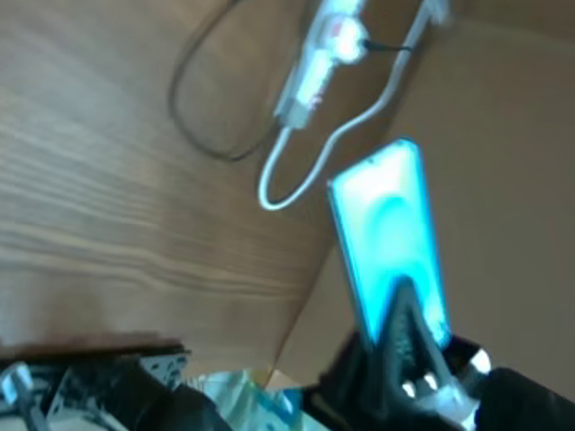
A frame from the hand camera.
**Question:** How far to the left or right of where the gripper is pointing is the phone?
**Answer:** Right 8.6 cm

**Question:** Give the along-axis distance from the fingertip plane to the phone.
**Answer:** 20.3 cm

